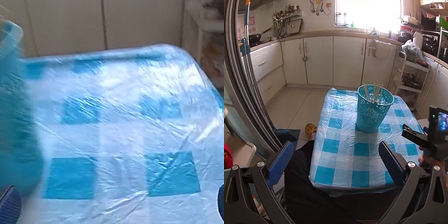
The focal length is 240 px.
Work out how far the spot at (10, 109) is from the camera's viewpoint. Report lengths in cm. 18.5 cm, roughly.
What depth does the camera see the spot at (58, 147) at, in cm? Depth: 29.3 cm.
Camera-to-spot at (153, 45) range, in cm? The camera is 114.9 cm from the spot at (153, 45).
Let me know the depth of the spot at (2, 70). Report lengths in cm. About 16.1 cm from the camera.
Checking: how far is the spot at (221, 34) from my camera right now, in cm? About 90.4 cm from the camera.
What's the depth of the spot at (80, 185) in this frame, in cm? It's 24.9 cm away.
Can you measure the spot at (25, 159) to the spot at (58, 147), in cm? I'd say 7.1 cm.
